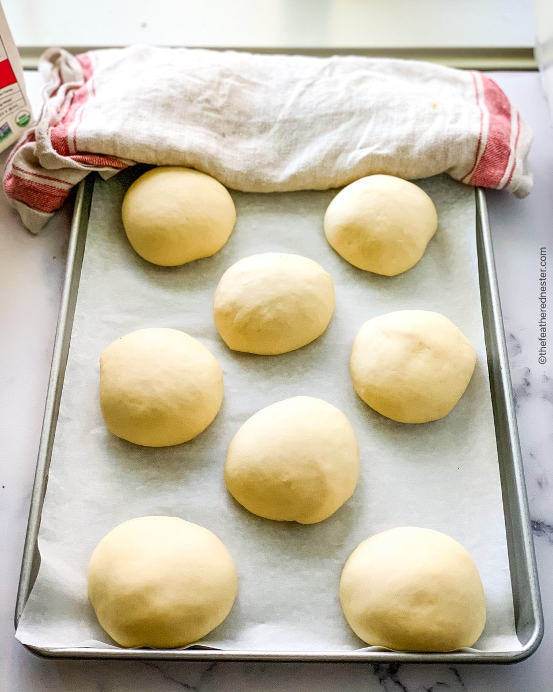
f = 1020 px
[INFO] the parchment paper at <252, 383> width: 12in.
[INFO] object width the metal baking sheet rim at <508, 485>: 13in.
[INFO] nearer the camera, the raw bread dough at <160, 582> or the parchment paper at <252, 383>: The raw bread dough.
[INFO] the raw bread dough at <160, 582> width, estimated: 4in.
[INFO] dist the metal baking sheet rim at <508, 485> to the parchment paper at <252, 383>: 8in.
